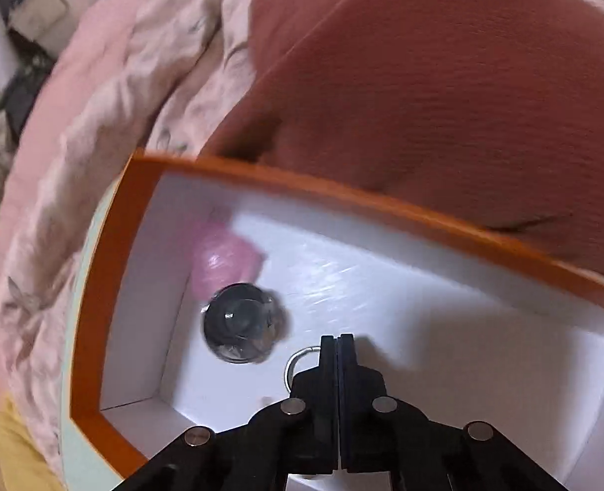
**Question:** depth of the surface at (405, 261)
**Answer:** I'd say 12.2 cm.

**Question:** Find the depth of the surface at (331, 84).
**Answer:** 10.8 cm from the camera.

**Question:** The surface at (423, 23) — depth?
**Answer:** I'd estimate 8.7 cm.

